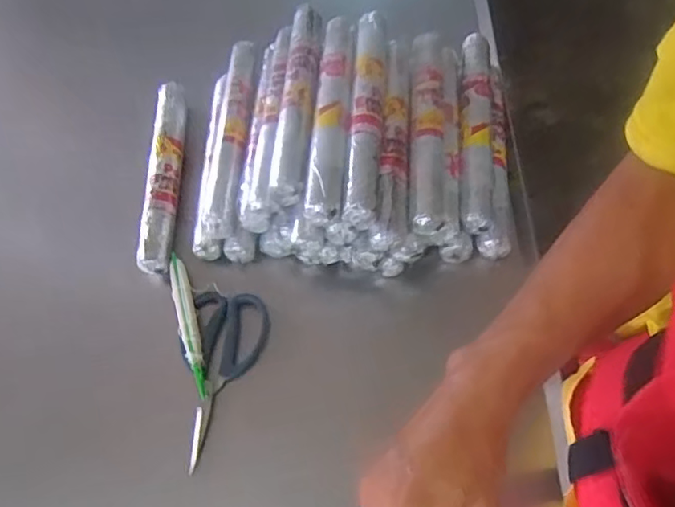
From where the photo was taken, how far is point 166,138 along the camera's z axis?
73.7 centimetres

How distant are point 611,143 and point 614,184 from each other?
1.796 metres

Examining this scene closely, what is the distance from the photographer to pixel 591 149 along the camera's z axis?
198.3 centimetres

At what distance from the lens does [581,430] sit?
1.583ft

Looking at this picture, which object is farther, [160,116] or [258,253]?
[160,116]

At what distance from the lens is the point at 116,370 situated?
0.713m

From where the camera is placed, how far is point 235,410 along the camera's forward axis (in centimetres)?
60.8

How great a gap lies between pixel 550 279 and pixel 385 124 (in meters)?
0.320

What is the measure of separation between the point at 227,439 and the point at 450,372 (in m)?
0.312

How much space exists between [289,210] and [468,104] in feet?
0.863

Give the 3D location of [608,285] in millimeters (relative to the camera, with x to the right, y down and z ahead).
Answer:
(175, 21, 377)

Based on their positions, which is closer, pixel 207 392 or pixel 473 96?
pixel 207 392

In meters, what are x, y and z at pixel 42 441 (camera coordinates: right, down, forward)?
(-0.340, 0.217, 0.674)

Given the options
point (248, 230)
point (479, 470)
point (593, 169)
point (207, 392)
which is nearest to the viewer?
point (479, 470)

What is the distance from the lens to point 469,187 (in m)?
0.649

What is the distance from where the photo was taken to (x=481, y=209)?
0.634 meters

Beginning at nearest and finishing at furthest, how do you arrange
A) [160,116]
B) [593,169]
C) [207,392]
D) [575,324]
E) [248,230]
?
[575,324] < [207,392] < [248,230] < [160,116] < [593,169]

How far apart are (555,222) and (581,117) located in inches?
14.70

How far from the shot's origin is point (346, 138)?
0.615 m

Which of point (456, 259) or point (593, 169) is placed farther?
point (593, 169)

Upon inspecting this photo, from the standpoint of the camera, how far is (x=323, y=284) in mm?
673

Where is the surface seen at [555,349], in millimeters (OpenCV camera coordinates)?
(136, 60, 364)

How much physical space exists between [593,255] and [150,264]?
468 mm
